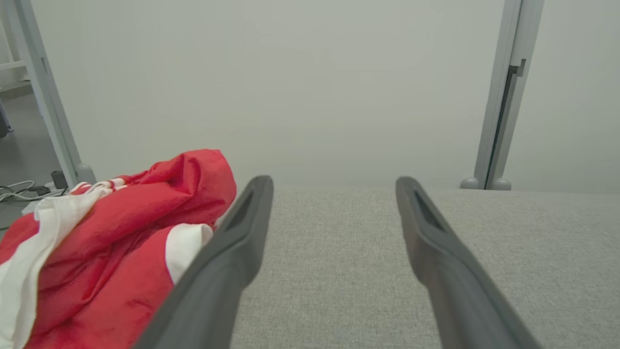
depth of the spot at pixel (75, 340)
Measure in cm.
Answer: It's 23.4 cm away.
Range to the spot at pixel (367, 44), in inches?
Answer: I'd say 24.5 in.
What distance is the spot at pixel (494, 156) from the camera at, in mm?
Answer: The spot at pixel (494, 156) sits about 679 mm away.
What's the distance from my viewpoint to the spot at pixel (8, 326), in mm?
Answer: Looks like 221 mm.
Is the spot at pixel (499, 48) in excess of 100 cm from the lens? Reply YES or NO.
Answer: NO
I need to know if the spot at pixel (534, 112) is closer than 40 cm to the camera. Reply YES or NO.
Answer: NO
